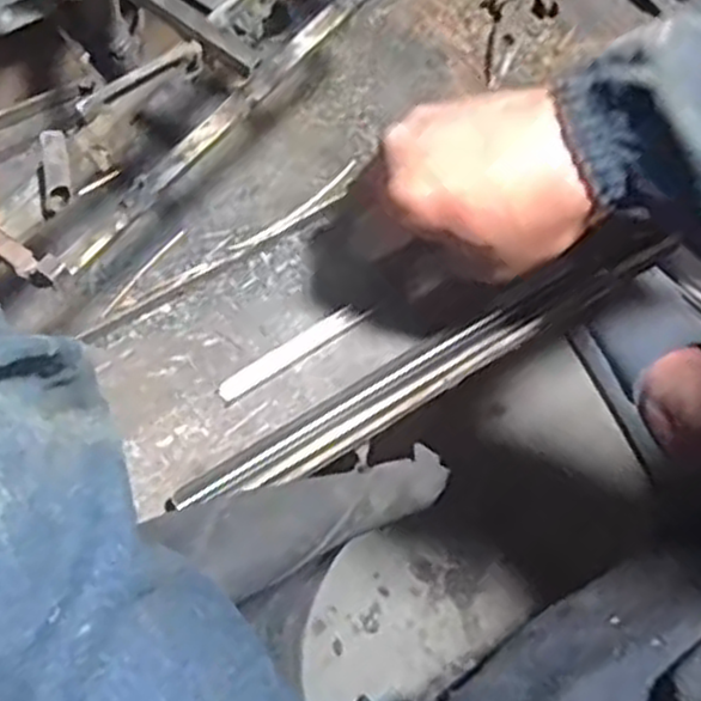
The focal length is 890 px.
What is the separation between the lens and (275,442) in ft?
1.457

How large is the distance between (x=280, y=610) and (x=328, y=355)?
0.483 ft

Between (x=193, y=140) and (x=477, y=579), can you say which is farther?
(x=477, y=579)

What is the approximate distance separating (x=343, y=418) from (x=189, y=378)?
0.082m

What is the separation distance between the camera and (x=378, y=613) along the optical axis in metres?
0.805

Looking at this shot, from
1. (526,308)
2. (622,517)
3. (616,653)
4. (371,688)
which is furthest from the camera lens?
(622,517)

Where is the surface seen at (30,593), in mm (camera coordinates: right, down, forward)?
(-81, 61, 221)

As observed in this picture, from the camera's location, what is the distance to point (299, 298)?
1.582ft

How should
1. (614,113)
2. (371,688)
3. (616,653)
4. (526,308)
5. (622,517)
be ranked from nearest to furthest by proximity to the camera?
(614,113) < (526,308) < (616,653) < (371,688) < (622,517)

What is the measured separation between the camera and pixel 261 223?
494mm

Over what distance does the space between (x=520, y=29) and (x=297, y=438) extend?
11.95 inches

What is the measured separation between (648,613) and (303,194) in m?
0.325

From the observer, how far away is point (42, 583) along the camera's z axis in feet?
0.735

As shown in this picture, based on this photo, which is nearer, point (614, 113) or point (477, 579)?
point (614, 113)

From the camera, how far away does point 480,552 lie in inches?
33.78

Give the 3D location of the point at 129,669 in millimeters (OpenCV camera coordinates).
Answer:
(-56, 80, 226)

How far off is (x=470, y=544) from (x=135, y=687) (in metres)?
0.659

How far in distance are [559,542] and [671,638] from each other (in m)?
0.324

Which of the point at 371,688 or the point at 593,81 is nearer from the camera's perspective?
the point at 593,81

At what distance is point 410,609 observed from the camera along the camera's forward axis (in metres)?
0.813

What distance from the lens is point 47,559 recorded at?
22.8 centimetres

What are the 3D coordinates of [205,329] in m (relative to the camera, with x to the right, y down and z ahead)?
(-0.078, -0.011, 0.466)

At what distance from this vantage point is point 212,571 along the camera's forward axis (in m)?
0.334
